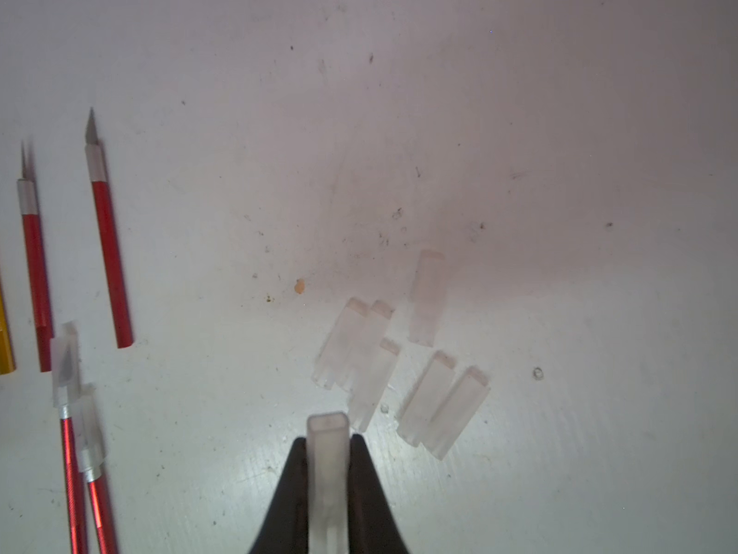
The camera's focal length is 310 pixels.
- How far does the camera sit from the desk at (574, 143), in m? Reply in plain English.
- It's roughly 0.161 meters from the lens.
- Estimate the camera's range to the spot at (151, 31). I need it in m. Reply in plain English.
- 0.167 meters, roughly.
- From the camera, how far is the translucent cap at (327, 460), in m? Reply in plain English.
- Around 0.088 meters.
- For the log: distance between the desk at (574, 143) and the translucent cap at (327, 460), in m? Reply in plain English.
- 0.170 meters
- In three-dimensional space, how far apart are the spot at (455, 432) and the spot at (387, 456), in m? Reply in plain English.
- 0.038 meters
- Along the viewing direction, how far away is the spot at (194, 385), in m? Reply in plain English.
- The depth is 0.177 meters.
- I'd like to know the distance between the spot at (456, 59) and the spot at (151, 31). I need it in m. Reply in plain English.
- I'd say 0.174 meters.
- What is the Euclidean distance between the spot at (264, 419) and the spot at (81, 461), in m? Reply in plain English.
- Estimated: 0.124 meters.
